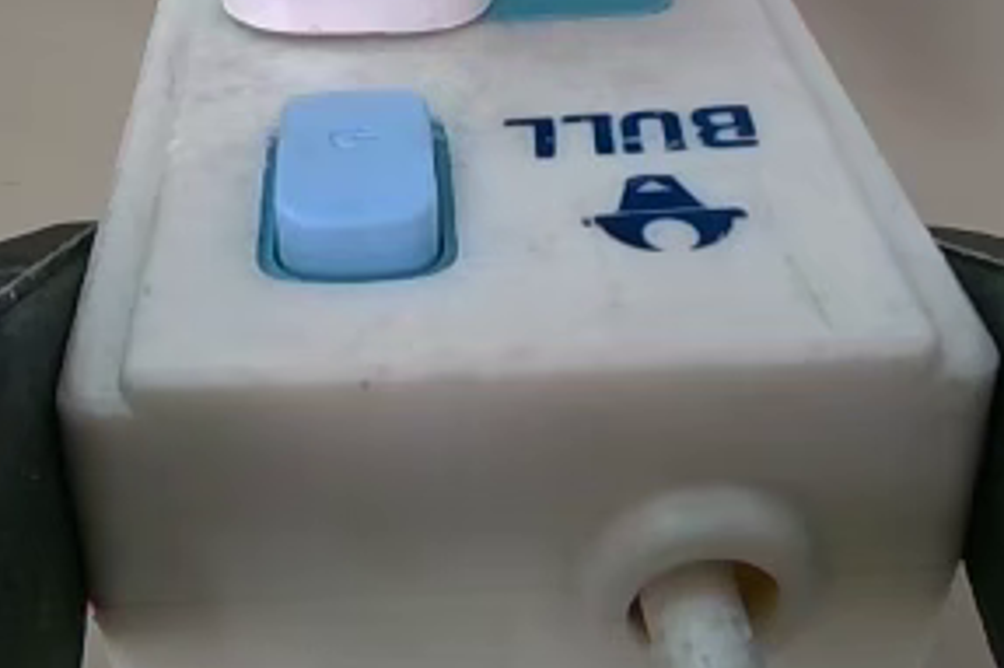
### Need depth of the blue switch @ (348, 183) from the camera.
0.089m

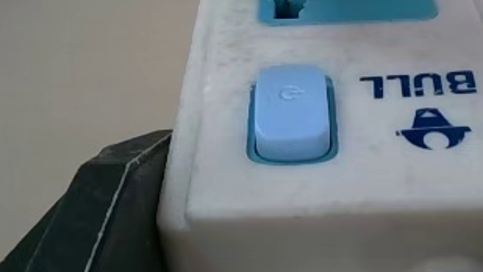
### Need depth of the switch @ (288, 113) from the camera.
0.088m

